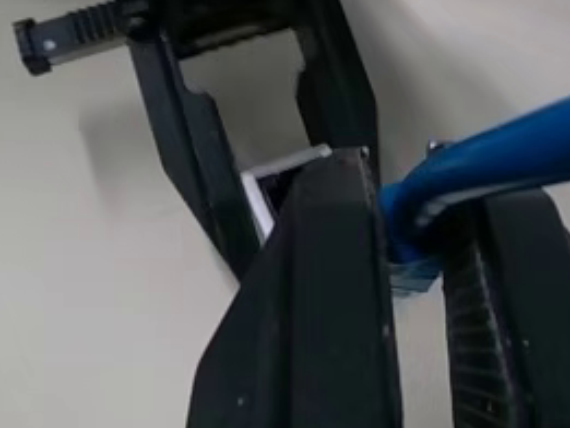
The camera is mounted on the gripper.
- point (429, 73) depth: 23.1 cm.
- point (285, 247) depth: 7.5 cm.
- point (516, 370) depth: 6.6 cm.
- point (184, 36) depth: 20.0 cm.
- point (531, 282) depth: 7.0 cm.
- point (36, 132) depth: 24.7 cm.
